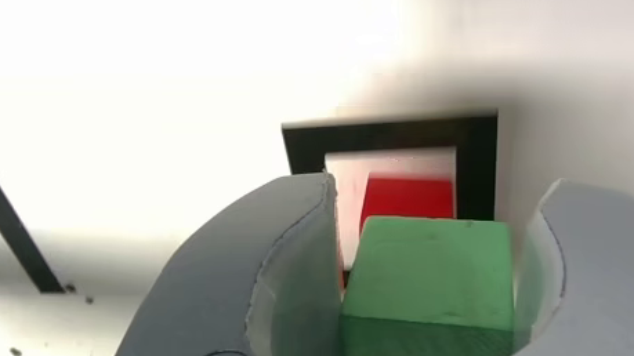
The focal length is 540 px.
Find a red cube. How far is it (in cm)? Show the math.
Pixel: (408, 195)
Edge pixels: (363, 204), (453, 204)
Apparent size = 453 - 363 = 90 px
Actual size ≈ 4.0 cm
Distance = focal length * actual size / apparent size = 540 * 4.0 / 90 = 24.0 cm
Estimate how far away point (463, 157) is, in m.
0.247
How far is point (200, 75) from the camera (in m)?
0.241
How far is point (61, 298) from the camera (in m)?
0.354
